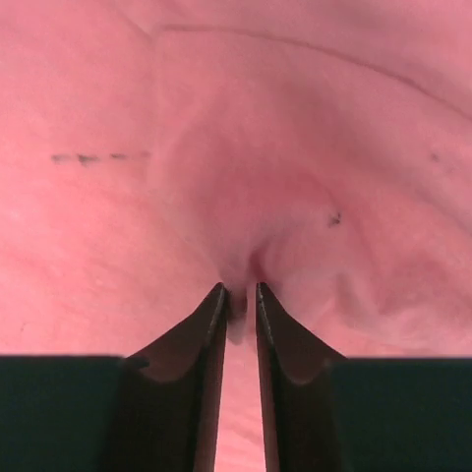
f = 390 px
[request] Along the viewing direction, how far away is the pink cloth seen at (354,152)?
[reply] The distance between the camera and the pink cloth seen at (354,152) comes out to 5.6 in.
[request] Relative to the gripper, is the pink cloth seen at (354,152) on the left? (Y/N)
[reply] N
